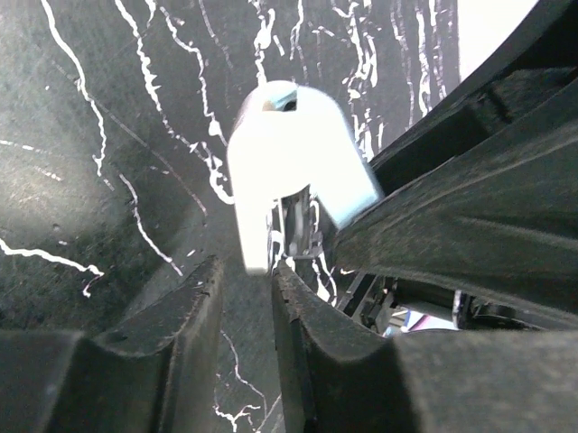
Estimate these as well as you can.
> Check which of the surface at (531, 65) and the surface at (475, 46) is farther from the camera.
surface at (475, 46)
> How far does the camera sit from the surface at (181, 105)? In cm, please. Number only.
16
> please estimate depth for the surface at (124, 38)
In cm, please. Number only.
13
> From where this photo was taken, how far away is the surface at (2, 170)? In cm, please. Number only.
11
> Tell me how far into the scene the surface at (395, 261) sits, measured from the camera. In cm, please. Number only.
12
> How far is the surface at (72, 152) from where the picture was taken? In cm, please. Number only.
12
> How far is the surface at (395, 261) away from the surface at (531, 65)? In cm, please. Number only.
7
